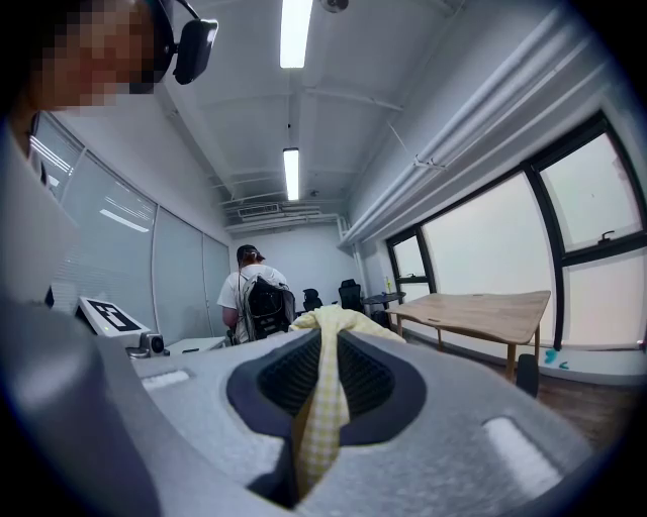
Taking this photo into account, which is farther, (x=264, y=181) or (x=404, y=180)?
(x=264, y=181)

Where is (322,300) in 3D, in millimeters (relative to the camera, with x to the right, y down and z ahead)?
(-51, 1175, 3860)

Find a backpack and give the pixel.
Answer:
(253, 299)

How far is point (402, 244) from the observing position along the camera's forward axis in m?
2.941

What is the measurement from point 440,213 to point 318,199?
302.7 cm

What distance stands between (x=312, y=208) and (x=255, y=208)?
1487 mm

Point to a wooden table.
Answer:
(485,308)

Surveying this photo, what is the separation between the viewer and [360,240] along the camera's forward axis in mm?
4005

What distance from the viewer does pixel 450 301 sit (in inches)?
54.15

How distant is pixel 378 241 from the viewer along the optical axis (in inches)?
131.72

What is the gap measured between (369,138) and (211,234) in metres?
3.688

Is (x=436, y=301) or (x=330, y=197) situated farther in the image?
(x=330, y=197)

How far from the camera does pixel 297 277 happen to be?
391.5cm

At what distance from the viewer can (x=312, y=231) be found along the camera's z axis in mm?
4253

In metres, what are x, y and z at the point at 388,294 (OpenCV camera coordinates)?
(1.307, 0.806, 2.951)

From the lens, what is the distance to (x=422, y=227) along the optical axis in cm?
234.1

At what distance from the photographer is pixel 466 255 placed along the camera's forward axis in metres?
1.610

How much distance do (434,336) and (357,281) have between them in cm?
231.1

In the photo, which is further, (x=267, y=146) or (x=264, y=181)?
(x=264, y=181)

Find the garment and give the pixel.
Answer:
(321, 404)
